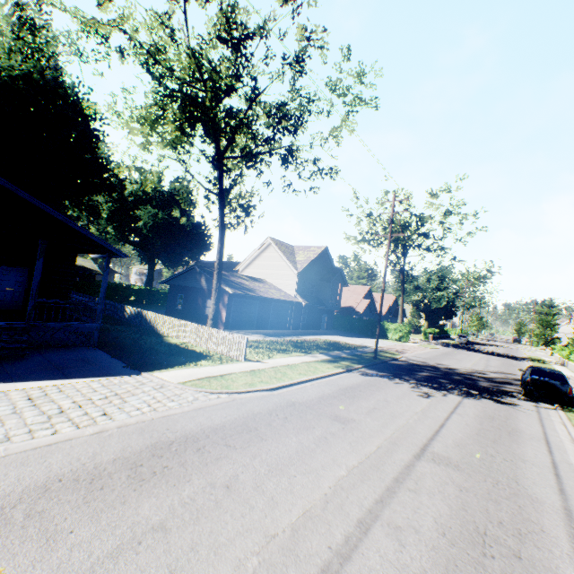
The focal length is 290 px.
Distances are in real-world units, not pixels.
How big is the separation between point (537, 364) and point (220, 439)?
39232 mm

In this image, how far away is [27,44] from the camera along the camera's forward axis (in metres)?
27.6

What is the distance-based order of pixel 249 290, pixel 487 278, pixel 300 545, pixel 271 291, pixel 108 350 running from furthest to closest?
1. pixel 487 278
2. pixel 271 291
3. pixel 249 290
4. pixel 108 350
5. pixel 300 545

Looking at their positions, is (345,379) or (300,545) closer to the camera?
(300,545)

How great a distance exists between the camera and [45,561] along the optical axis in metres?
3.32

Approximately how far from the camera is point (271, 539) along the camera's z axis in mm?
4051

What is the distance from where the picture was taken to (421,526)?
468 centimetres

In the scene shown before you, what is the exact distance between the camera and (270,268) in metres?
36.9

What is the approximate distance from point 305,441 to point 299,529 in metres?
2.77

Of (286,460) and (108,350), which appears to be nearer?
(286,460)

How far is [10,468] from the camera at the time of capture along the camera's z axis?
474 cm

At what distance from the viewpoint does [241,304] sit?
27594 millimetres

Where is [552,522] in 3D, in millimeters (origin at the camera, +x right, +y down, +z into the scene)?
(4866, 4323, 5270)

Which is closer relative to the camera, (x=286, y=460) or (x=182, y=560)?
(x=182, y=560)

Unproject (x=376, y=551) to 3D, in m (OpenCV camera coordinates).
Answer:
(1.27, 3.76, 4.08)

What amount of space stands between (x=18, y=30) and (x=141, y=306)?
2866cm

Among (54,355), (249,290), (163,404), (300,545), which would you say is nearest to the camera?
(300,545)

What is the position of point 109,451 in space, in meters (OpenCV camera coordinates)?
(-3.43, 3.19, 5.55)

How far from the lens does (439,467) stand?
6.69 meters

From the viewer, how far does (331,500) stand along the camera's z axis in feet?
16.5

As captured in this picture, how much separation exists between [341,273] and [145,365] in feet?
104

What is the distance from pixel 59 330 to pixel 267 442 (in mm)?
11255

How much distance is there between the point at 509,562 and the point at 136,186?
210ft
